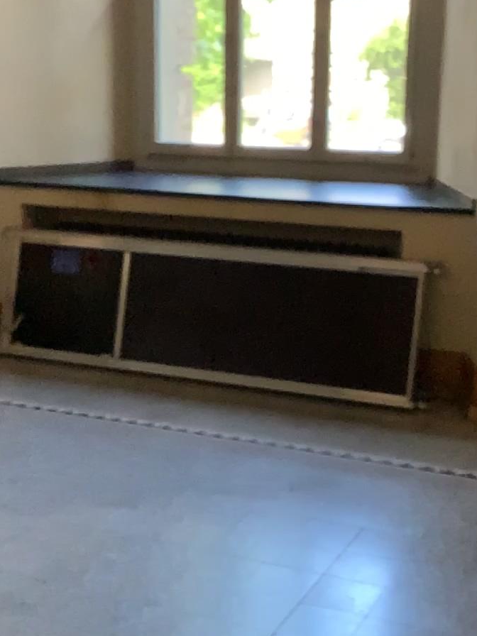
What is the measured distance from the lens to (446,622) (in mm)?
3147

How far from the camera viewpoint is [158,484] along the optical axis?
4.15m

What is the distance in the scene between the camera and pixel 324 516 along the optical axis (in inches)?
153

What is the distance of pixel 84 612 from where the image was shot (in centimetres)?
319

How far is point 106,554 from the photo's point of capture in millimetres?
3567

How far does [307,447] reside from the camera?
4.58m
